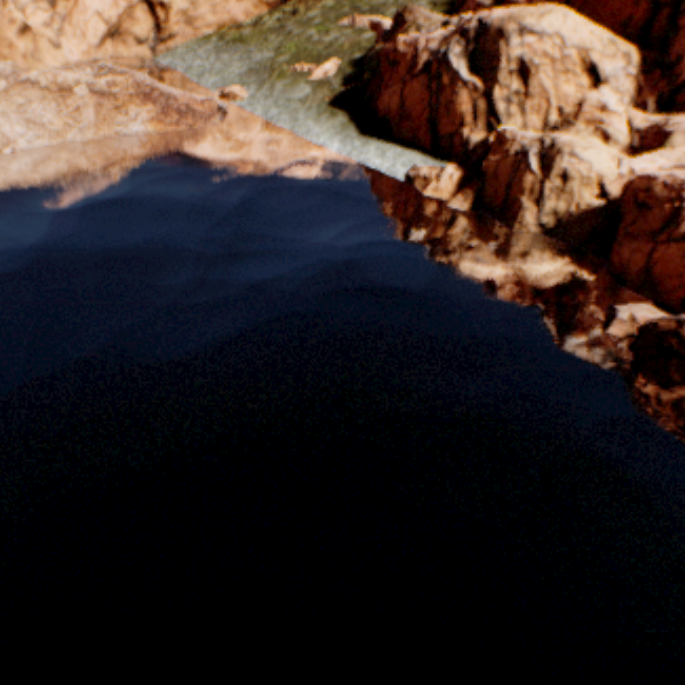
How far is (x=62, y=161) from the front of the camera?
2406 cm

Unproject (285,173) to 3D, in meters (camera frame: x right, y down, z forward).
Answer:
(-2.05, -5.52, 24.45)

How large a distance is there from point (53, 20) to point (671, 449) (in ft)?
119

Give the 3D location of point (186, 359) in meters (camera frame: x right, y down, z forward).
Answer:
(-3.34, 0.41, 14.26)

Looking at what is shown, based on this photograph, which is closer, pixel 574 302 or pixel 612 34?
pixel 574 302

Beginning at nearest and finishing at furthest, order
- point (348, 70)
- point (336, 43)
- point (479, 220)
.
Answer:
point (479, 220)
point (348, 70)
point (336, 43)

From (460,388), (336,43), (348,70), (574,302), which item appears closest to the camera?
(460,388)

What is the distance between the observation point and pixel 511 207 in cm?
2162

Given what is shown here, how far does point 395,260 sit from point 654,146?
29.0 ft

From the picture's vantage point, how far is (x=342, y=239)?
20127 millimetres

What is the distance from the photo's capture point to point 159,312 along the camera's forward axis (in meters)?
15.9

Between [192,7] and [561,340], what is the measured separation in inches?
1204

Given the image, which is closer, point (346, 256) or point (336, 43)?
point (346, 256)

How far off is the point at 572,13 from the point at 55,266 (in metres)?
18.2

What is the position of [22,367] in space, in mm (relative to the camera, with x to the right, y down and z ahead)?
(-6609, 547, 13547)

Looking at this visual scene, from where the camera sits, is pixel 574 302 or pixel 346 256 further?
pixel 346 256

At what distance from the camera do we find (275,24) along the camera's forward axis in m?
37.4

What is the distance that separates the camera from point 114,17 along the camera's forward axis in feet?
124

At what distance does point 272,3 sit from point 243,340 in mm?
29643

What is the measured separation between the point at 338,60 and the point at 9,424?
82.3 feet

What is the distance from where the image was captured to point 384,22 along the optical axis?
3357cm

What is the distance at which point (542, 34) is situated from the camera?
78.3 ft

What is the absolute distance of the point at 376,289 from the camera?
1756 cm
